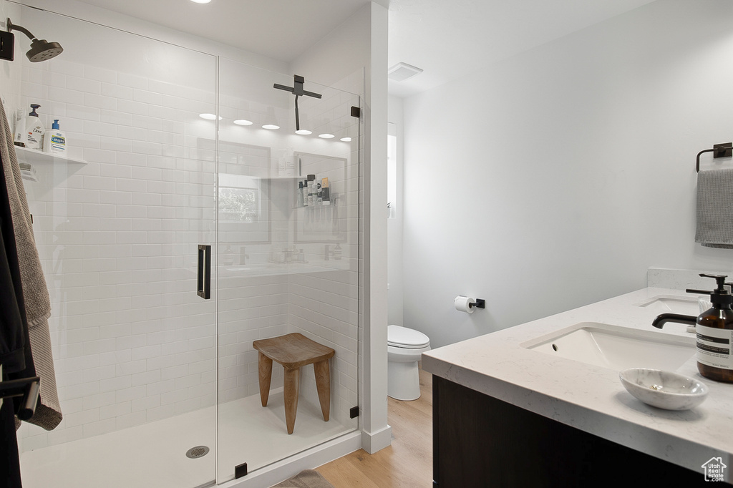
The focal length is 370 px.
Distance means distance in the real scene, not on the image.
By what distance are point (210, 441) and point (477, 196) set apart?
250 cm

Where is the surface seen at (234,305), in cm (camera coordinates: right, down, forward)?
(-68, 32, 191)

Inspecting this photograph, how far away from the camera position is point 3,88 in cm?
138

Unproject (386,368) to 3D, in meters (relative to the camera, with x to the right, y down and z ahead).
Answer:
(0.12, 0.74, 2.21)

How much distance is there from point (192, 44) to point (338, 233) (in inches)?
64.5

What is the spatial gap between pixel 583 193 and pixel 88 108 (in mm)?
2785

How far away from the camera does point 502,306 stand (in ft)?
9.55

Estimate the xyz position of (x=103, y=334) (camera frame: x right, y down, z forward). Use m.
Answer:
(-1.22, 0.42, 1.72)

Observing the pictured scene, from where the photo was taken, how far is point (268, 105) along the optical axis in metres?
1.94

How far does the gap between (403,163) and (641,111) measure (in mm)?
1988

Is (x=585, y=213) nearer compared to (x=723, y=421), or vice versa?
(x=723, y=421)

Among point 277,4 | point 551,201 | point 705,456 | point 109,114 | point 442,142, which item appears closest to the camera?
point 705,456

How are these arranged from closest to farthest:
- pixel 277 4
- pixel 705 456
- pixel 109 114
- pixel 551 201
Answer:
pixel 705 456
pixel 109 114
pixel 277 4
pixel 551 201

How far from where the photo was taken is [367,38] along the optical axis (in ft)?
6.96

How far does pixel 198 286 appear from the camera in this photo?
1.82 metres

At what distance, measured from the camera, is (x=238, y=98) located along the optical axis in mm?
1831

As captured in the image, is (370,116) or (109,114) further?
(370,116)

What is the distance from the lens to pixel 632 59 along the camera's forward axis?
7.29 feet

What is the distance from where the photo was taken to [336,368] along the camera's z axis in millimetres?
2164

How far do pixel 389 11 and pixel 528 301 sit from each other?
7.16ft

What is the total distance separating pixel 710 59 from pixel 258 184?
8.07 feet

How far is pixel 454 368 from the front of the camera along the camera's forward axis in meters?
0.86

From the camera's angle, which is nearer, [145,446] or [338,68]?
[145,446]
